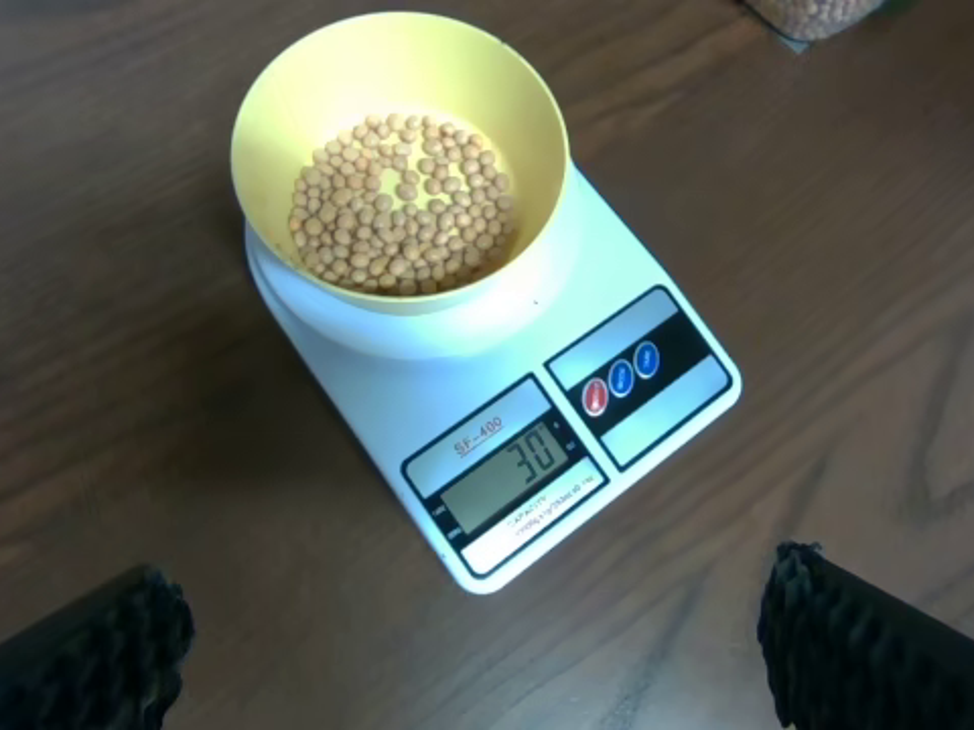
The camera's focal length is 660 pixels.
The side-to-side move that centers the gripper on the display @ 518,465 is two centimetres right.
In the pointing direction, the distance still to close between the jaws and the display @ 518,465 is fifteen centimetres.
